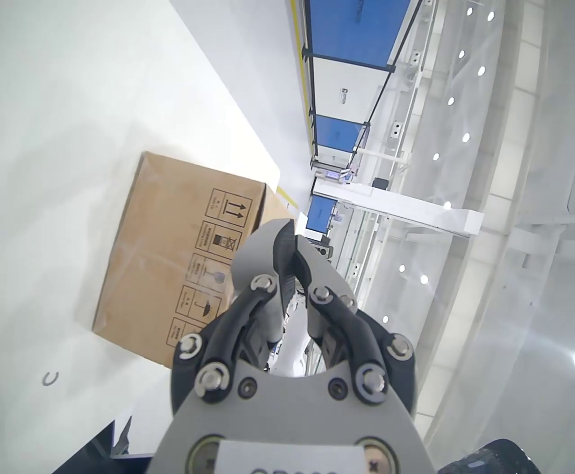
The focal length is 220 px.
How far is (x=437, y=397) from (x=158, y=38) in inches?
275.23

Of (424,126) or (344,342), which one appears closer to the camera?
(344,342)

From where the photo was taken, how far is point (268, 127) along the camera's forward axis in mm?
2409

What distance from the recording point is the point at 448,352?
4.69 metres

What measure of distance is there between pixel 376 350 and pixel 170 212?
0.757 feet

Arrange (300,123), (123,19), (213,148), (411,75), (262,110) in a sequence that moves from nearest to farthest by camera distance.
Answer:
(123,19), (213,148), (262,110), (300,123), (411,75)

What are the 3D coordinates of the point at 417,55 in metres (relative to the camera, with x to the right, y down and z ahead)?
(3.012, -4.420, 4.919)

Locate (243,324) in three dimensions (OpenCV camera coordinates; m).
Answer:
(-0.018, 0.032, 0.077)

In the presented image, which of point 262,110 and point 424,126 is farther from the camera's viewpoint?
point 424,126

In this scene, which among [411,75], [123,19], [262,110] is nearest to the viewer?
[123,19]

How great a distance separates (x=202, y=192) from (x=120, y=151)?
108mm

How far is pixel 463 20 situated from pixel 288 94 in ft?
20.02

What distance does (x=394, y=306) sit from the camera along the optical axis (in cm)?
650.3

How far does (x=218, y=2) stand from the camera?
1091mm

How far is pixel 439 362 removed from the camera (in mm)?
4734

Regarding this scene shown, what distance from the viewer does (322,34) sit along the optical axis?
2.25 m

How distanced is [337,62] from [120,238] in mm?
3304

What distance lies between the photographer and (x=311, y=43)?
2.42 meters

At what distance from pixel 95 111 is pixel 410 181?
672.8 cm

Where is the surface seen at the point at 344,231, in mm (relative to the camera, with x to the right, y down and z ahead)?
(1724, -159, 7239)

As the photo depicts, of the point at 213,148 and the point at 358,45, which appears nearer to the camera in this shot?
the point at 213,148

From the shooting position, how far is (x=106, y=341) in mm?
276

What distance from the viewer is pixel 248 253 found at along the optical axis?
0.338ft
